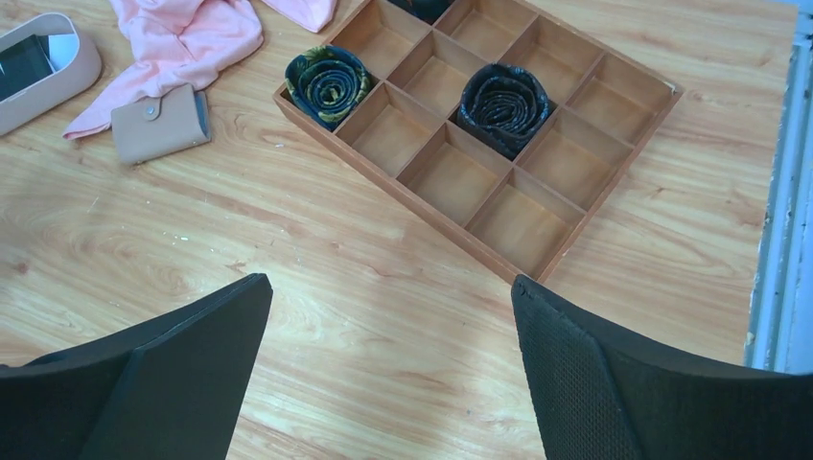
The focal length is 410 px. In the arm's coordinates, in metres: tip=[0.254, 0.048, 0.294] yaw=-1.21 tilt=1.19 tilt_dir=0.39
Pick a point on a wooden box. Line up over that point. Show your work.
Wooden box: pixel (512, 208)
Going straight down, the gripper lands at: (419, 334)
Gap right in the picture: about 0.101 m
Gap up in the picture: about 0.129 m
Picture right, in the arm's axes = (cos(yaw), sin(yaw)) = (cos(-1.21), sin(-1.21)) = (0.353, -0.936)
Picture up, in the arm's axes = (-sin(yaw), cos(yaw)) = (0.936, 0.353)
Move = gap right * picture right + gap up * picture up = 0.101 * (0.353, -0.936) + 0.129 * (0.936, 0.353) = (0.156, -0.049) m
Goal = tip + move = (0.254, 0.048) + (0.156, -0.049) = (0.410, -0.001) m
Length of the move = sqrt(0.156^2 + (-0.049)^2) = 0.164 m
Lined up to begin with (within 0.02 m)? 0.164 >= 0.02, so no
